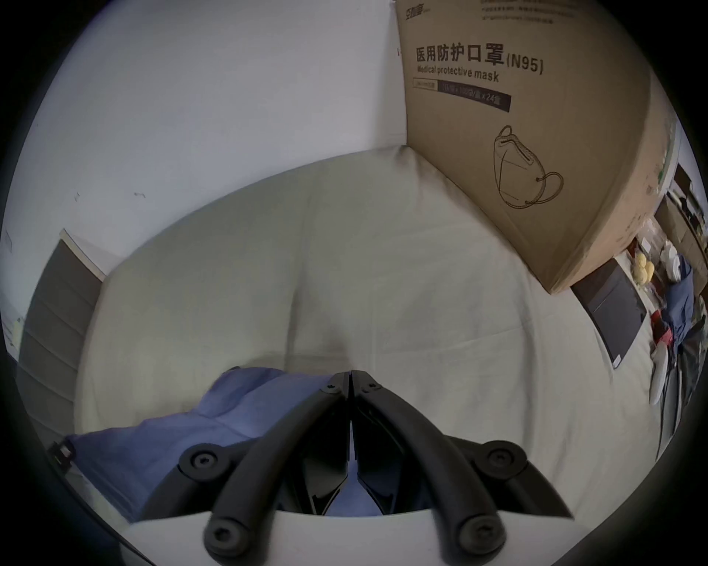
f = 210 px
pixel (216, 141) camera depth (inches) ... 16.8
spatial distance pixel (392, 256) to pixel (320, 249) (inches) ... 4.3
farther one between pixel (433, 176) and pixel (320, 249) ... pixel (433, 176)
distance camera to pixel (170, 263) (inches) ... 13.8
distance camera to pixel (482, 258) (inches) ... 10.9
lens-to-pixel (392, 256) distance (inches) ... 11.6
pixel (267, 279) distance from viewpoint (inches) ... 11.4
